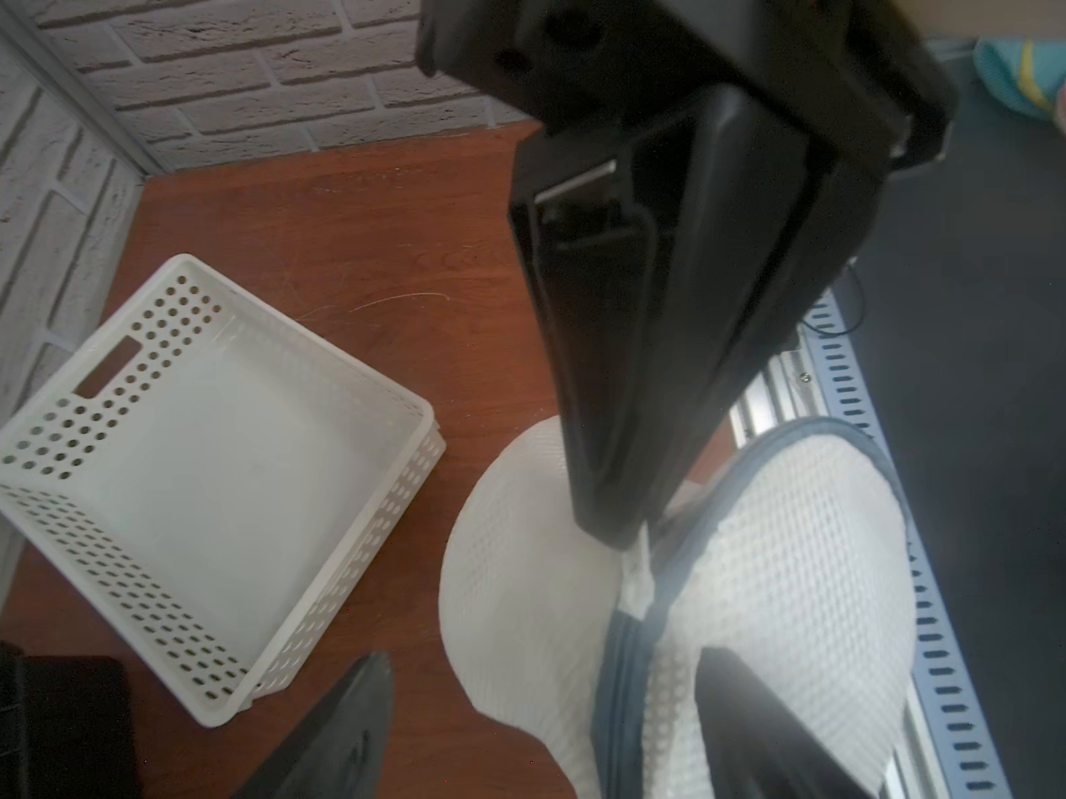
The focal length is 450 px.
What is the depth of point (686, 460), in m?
0.097
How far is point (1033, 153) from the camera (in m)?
0.492
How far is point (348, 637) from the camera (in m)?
0.390
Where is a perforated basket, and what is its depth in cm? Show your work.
Location: (208, 470)
Edges: (86, 342), (347, 595)
Span in pixels = √((347 - 86)² + (595 - 342)²) = 363 px
Physical span ≈ 33.8 cm
Distance = focal length × physical span / span in pixels = 450 × 33.8 / 363 = 41.9 cm
